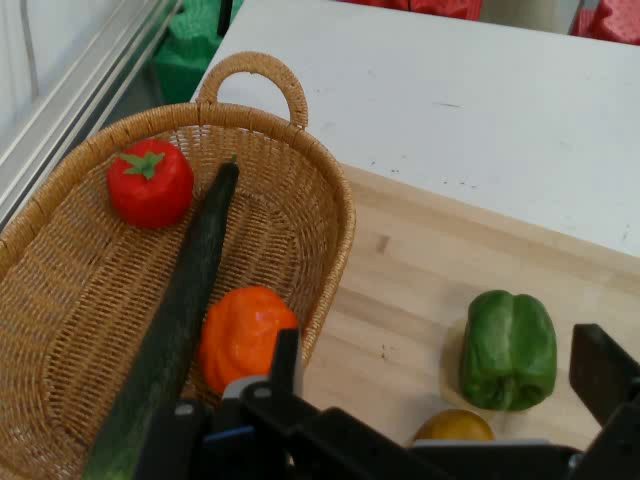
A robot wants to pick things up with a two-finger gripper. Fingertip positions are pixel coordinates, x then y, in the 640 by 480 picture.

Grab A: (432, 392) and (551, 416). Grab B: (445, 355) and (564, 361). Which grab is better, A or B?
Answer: B

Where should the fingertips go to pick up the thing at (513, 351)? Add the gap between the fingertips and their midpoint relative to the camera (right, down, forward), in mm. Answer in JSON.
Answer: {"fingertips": [[448, 342], [561, 363]], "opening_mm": 84, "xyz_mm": [140, 87, 465]}

